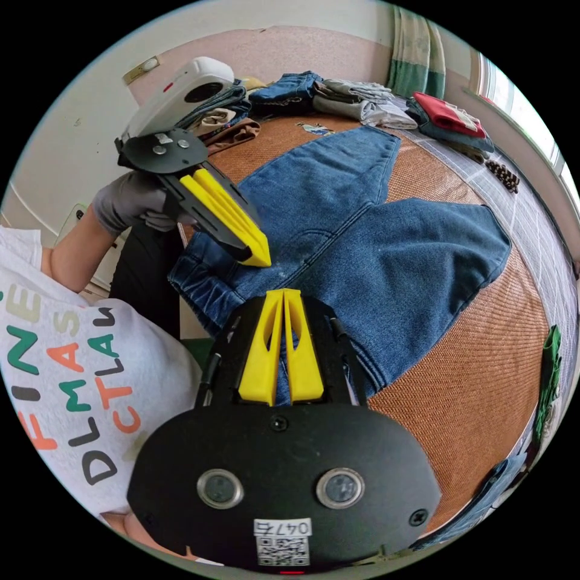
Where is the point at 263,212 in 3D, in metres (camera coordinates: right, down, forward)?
(-0.047, -0.130, 0.248)

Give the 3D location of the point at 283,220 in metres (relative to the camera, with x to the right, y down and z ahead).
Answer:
(-0.014, -0.111, 0.239)

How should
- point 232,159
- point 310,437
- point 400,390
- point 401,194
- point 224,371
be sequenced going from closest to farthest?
point 310,437 < point 224,371 < point 400,390 < point 401,194 < point 232,159

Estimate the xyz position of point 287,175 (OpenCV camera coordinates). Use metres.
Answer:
(-0.010, -0.226, 0.277)

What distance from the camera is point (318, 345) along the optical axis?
0.262ft

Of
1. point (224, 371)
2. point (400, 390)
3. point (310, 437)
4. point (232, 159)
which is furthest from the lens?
point (232, 159)

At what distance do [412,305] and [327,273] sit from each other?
0.399ft

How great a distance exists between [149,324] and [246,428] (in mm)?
402

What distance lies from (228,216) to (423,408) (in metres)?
0.338

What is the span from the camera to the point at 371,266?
0.676 ft

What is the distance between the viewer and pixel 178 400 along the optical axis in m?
0.252

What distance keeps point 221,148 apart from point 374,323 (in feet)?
1.945

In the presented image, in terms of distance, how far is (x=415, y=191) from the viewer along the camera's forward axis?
268 mm

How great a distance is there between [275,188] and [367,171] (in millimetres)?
183

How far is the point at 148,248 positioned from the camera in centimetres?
33.3

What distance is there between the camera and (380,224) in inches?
8.44

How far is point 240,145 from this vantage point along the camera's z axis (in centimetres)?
36.5

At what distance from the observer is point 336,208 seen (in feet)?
0.760

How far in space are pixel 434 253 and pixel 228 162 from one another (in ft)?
1.594

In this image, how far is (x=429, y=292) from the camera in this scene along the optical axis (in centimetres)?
18.8

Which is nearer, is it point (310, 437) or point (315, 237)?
point (310, 437)

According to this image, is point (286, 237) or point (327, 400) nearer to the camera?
point (327, 400)

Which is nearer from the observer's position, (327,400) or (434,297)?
(327,400)
